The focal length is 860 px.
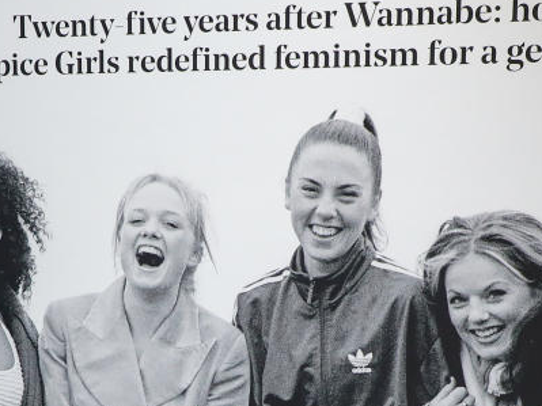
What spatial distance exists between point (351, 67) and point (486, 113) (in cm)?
27

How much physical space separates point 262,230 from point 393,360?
36 cm

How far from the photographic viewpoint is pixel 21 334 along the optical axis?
172 cm

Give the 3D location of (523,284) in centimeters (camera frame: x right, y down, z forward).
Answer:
(48, 16, 170)

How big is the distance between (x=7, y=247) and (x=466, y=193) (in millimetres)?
911

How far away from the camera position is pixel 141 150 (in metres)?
1.70

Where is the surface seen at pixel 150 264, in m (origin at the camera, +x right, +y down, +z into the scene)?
(-0.24, 0.12, 1.71)

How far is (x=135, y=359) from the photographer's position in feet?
5.60

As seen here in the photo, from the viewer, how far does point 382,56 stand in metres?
1.68

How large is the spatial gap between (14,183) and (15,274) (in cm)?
19

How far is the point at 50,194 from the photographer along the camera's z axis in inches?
67.1

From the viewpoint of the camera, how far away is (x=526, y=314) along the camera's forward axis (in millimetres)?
1700

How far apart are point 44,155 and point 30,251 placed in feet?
0.65

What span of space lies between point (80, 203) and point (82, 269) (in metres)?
0.14

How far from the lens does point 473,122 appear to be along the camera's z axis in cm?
169

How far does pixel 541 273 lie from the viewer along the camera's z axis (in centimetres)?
170

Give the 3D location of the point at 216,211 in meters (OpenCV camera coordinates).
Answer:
(-0.11, 0.02, 1.70)

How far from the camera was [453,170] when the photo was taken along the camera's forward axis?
5.55ft
